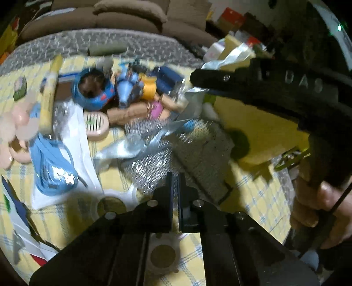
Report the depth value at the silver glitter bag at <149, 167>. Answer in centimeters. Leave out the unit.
13.9
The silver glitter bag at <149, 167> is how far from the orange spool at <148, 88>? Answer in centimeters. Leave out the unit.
10.8
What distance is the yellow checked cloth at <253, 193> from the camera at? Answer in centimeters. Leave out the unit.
21.5
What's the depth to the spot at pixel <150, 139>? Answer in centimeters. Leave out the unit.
14.8
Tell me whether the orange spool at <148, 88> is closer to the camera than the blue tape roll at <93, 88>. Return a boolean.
False
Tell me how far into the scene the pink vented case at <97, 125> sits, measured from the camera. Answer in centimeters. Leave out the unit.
13.8
